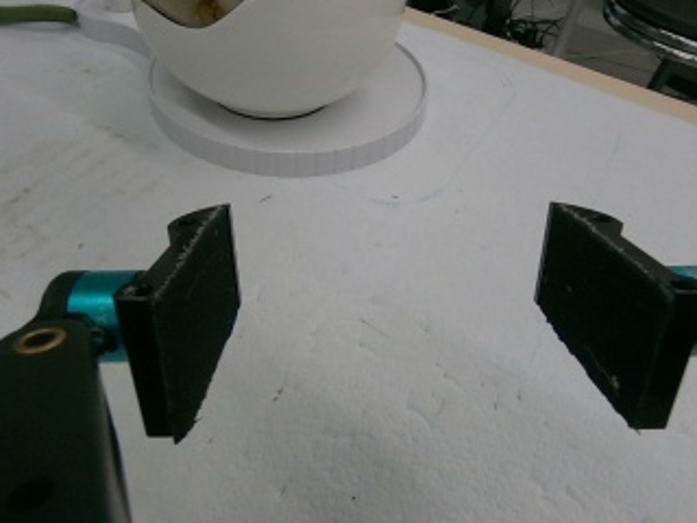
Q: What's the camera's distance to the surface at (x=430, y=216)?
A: 232 millimetres
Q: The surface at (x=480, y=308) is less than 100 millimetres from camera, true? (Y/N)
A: N
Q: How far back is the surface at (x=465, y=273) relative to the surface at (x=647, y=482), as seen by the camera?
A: 54 millimetres
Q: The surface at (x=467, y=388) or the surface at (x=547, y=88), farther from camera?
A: the surface at (x=547, y=88)
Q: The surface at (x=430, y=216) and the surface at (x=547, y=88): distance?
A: 170 millimetres
